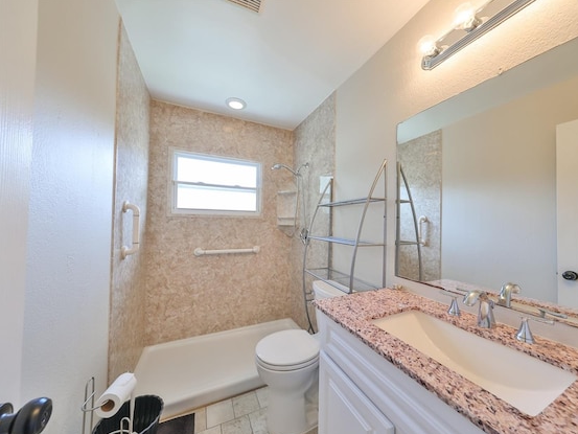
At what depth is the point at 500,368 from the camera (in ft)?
2.17

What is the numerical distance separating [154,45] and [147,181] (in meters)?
1.04

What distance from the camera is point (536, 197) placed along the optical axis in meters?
0.73

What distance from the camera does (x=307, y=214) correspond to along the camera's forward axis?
7.10 feet

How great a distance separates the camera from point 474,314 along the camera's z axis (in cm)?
86

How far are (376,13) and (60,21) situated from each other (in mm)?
1331

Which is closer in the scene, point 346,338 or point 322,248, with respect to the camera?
point 346,338

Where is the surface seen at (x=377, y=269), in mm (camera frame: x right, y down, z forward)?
(548, 321, 1334)

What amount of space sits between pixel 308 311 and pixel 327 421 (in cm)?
116

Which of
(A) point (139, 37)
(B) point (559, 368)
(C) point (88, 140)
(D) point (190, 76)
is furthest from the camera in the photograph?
(D) point (190, 76)

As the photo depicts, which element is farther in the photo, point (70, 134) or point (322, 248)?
point (322, 248)

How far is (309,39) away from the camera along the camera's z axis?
1302 mm

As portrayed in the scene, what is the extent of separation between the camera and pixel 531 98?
29.8 inches

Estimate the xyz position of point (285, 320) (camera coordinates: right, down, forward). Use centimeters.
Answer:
(-3, 113, 239)

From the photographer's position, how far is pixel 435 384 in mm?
498

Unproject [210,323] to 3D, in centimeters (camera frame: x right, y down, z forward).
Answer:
(-77, 105, 216)

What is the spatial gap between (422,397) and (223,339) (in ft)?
6.63

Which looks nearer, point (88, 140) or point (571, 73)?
point (571, 73)

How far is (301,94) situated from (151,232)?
180 cm

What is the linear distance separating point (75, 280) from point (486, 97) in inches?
69.0

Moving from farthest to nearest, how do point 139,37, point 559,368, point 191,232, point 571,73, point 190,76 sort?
point 191,232, point 190,76, point 139,37, point 571,73, point 559,368

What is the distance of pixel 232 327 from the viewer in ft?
7.36

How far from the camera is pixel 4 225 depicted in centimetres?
35
